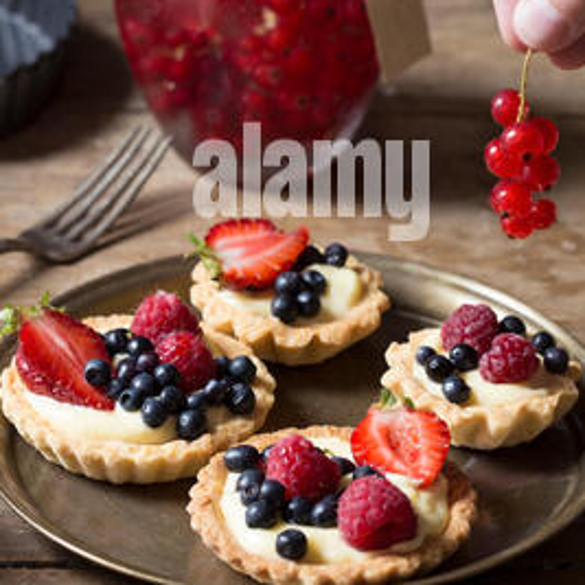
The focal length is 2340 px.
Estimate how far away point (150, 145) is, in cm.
94.2
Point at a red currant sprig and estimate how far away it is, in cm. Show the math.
Pixel: (522, 163)
Edge pixels: (524, 237), (529, 51)
Size in the image = √((529 - 524)² + (237 - 51)²) = 186 px
Actual size ≈ 5.7 cm
Depth = focal length × actual size / size in the image = 2340 × 5.7 / 186 = 71.7 cm
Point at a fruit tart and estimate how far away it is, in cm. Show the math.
Pixel: (336, 502)
Edge pixels: (191, 518), (472, 489)
Size in the image = √((472 - 191)² + (518 - 489)²) = 282 px
Actual size ≈ 8.4 cm
Depth = focal length × actual size / size in the image = 2340 × 8.4 / 282 = 69.7 cm
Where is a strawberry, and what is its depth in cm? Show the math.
Pixel: (255, 250)
Edge pixels: (200, 253), (305, 246)
Size in the image = √((305 - 200)² + (253 - 246)²) = 105 px
Actual size ≈ 3.7 cm
Depth = focal length × actual size / size in the image = 2340 × 3.7 / 105 = 82.5 cm
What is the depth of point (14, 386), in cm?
75.2
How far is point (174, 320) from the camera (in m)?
0.77
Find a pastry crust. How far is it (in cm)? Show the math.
Pixel: (325, 570)
Edge pixels: (191, 524), (465, 540)
Size in the image = √((465 - 191)² + (540 - 524)²) = 274 px
Actual size ≈ 8.0 cm
Depth = focal length × actual size / size in the image = 2340 × 8.0 / 274 = 68.3 cm
